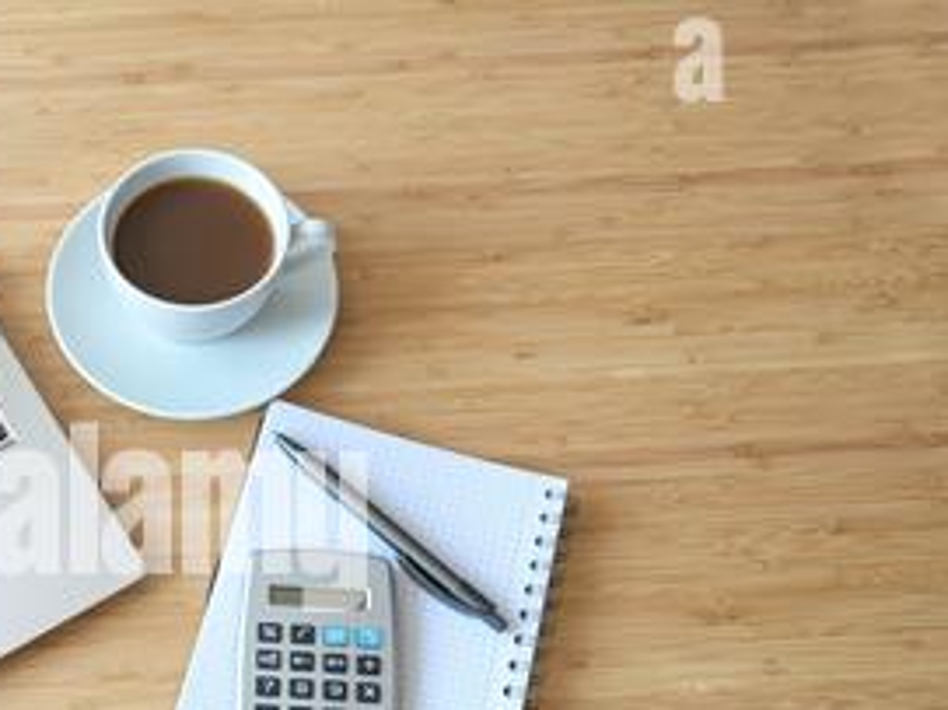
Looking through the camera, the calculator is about one thousand twenty-one millimetres away.
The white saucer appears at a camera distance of one thousand eighty-two millimetres.
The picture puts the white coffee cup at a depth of one thousand forty-four millimetres.
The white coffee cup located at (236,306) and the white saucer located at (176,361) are fifty-three millimetres apart.
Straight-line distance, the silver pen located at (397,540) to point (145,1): three hundred thirty-six millimetres.
